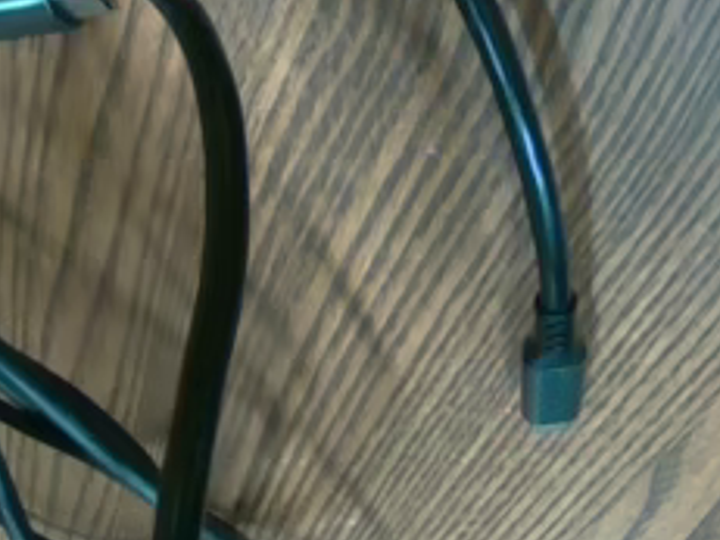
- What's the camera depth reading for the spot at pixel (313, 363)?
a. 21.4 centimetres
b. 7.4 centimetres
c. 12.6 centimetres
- a. 21.4 centimetres
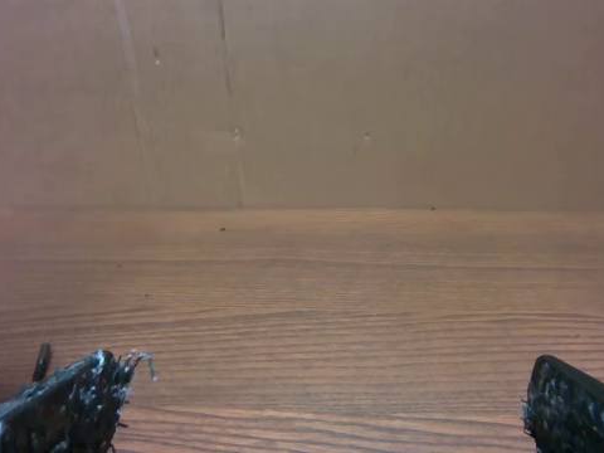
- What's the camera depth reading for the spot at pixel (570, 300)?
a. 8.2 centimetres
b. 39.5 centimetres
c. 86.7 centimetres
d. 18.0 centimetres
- b. 39.5 centimetres
